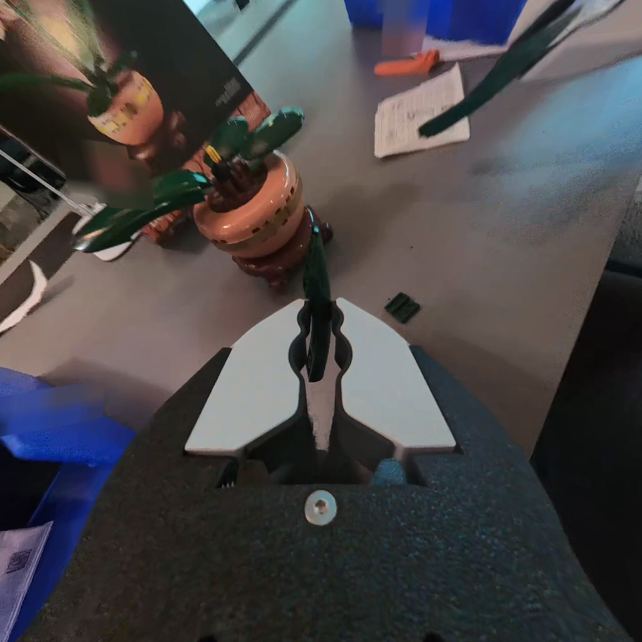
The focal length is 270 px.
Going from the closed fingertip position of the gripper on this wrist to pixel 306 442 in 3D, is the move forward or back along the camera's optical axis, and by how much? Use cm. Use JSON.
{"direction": "forward", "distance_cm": 2.4}

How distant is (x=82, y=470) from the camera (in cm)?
21.7

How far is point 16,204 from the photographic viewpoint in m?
2.958

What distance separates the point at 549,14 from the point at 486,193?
0.091 meters

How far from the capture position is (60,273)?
0.383 metres

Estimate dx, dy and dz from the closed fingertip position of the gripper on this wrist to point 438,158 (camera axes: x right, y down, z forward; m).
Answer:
(0.099, -0.129, 0.084)

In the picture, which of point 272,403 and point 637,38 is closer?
point 272,403

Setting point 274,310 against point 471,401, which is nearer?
point 471,401

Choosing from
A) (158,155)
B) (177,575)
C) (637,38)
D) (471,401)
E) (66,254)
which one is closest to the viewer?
(177,575)

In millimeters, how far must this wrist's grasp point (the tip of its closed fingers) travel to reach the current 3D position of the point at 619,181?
204

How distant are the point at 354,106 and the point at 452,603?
38.7 cm

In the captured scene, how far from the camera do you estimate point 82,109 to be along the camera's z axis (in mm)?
225

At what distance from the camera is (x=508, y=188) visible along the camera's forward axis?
0.634 ft

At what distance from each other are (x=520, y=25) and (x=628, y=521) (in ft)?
0.911

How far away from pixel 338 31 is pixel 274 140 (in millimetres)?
401

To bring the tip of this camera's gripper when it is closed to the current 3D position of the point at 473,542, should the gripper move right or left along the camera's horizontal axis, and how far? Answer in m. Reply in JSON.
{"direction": "right", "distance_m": 0.025}

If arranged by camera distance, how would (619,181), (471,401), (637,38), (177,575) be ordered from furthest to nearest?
(619,181)
(637,38)
(471,401)
(177,575)

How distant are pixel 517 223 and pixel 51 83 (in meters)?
0.368

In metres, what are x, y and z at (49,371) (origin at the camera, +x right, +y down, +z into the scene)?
(-0.295, 0.055, 0.293)

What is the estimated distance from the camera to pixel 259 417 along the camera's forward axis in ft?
0.233

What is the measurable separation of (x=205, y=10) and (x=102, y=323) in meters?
5.277

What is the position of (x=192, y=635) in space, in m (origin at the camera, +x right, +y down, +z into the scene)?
(-0.018, 0.043, 0.037)

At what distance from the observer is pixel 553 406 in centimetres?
22.9

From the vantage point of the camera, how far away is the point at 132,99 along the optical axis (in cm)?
23.8

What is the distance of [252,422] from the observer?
7.0 cm

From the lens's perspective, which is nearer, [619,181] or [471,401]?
[471,401]

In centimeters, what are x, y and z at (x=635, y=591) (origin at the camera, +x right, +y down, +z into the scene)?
(17.8, 15.3, 15.3)
